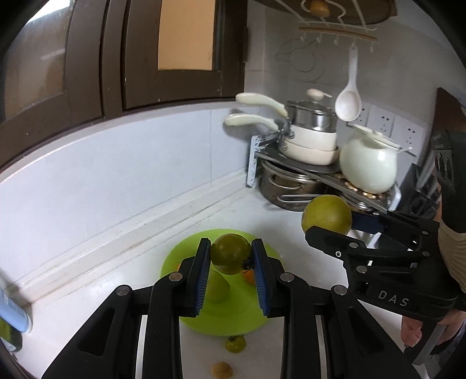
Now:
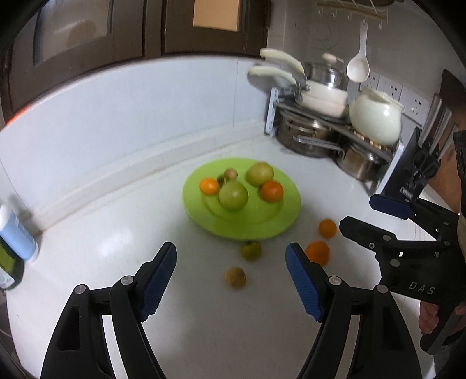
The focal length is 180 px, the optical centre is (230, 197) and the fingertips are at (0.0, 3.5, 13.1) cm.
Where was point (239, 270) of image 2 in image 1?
[224, 365]
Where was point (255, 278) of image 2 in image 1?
[242, 368]
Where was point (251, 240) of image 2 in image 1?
[235, 335]
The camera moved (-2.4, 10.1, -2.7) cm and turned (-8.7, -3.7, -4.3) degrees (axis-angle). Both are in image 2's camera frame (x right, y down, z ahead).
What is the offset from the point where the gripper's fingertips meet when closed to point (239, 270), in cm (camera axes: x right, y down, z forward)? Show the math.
Same point in image 1: (224, 365)
Lens distortion: too large to triangulate
Depth by eye ≈ 21.6 cm
Right of the camera ≈ 1.1 cm
Down from the camera ≈ 9.3 cm
Offset = (right, down, depth) − fingertips = (1.1, 9.3, 21.6) − (0.0, 3.5, 13.1) = (1.1, 5.8, 8.5) cm
Between the fingers? no
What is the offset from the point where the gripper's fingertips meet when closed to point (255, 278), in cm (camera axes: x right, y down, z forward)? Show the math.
Same point in image 1: (242, 368)
Lens distortion: too large to triangulate
Depth by eye ≈ 23.1 cm
Right of the camera ≈ 3.5 cm
Down from the camera ≈ 11.3 cm
Offset = (right, down, depth) − fingertips = (3.5, 11.3, 23.1) − (0.0, 3.5, 13.1) = (3.5, 7.8, 10.0) cm
Between the fingers? no
